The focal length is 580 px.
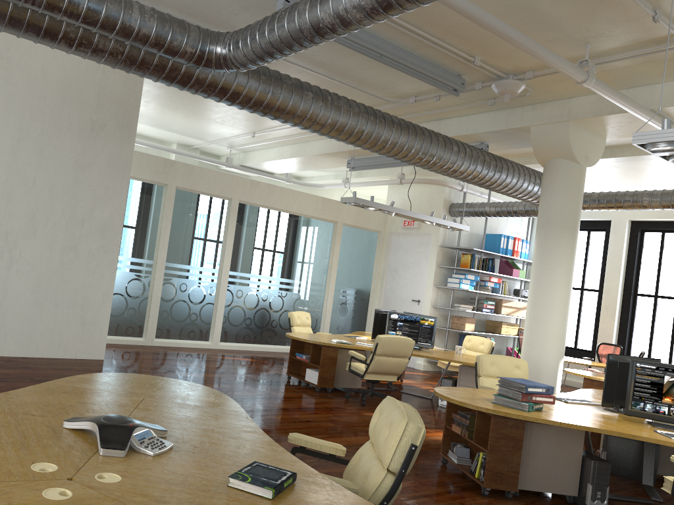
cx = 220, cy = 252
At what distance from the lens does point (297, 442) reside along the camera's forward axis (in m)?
3.35

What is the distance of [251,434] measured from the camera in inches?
121

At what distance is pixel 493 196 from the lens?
13.4 metres

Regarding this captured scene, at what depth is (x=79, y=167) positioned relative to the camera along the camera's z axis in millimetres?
8421

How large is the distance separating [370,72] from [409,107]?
1522mm

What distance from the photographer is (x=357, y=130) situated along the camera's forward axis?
22.7 ft

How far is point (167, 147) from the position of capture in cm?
1294

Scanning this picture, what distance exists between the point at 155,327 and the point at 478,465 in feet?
22.5

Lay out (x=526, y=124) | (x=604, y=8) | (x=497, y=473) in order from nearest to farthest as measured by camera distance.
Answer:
1. (x=497, y=473)
2. (x=604, y=8)
3. (x=526, y=124)

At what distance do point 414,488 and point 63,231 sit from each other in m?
5.68

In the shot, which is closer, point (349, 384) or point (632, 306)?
point (349, 384)

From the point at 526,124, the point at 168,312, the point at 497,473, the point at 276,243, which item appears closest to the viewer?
the point at 497,473

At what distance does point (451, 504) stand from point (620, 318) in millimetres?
11214

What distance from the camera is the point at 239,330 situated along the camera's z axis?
12059mm

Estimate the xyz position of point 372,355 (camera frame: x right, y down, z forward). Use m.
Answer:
(2.06, 1.40, 7.91)

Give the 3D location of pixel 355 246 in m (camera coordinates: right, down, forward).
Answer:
(3.19, -0.13, 13.76)

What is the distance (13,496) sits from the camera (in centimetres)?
193

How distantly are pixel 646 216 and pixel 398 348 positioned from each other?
8.78m

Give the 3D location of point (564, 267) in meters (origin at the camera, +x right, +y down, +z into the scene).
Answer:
(4.62, 0.20, 7.84)

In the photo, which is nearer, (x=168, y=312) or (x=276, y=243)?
(x=168, y=312)

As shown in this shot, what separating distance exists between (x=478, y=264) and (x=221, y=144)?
250 inches

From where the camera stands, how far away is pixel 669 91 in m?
6.73
